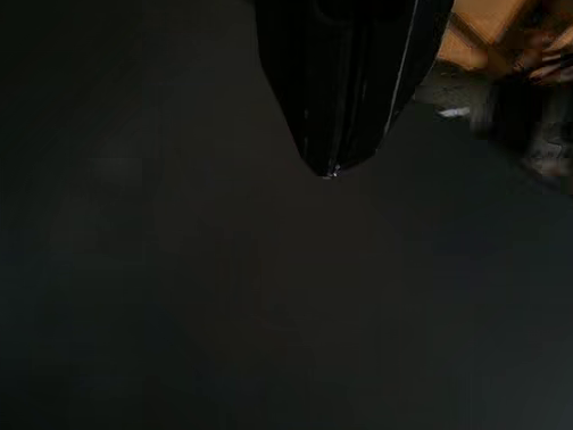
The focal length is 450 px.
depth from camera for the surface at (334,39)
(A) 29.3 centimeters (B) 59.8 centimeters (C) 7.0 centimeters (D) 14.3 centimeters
C
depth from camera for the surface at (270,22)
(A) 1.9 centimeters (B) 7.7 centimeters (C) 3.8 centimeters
B
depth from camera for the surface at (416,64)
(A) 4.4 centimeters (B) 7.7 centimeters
B
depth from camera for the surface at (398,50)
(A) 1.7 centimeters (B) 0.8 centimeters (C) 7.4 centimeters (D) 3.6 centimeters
C
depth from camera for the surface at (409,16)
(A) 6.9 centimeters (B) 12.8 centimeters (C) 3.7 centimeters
A
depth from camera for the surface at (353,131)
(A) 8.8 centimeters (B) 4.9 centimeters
A
